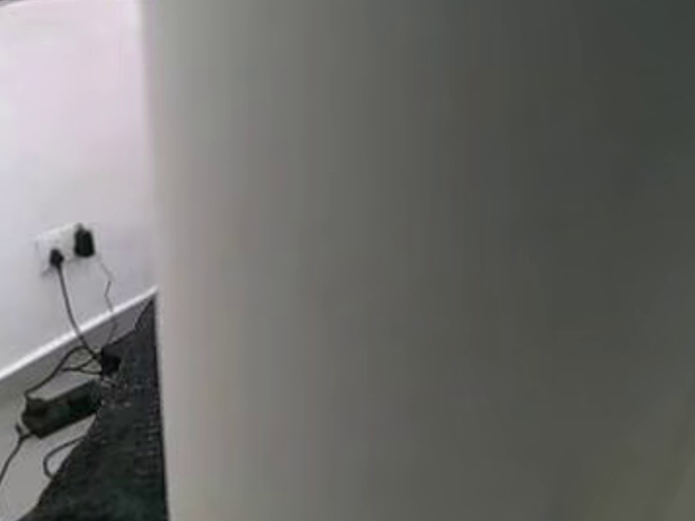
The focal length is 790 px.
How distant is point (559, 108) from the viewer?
4.6 centimetres

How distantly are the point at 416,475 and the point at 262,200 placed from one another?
0.072 ft

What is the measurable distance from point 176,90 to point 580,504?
0.039 m

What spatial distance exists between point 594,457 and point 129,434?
0.047 meters

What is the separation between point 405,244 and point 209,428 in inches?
0.80

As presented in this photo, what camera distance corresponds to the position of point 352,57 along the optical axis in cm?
4.7

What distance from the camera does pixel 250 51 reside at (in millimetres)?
48

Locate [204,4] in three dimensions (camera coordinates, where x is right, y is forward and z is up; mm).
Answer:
(-9, 49, 16)

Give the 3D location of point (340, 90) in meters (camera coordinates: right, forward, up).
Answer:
(0.000, 0.047, 0.010)

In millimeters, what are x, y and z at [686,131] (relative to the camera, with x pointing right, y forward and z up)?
(19, 45, 7)

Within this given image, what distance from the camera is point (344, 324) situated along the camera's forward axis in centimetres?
5.2

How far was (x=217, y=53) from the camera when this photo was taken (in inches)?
1.95

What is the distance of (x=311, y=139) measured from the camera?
0.049 metres

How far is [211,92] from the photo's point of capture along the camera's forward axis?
2.00 inches

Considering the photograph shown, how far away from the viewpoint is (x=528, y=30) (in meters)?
0.045

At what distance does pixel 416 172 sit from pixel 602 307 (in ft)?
0.045

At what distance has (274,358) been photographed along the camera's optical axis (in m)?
0.053
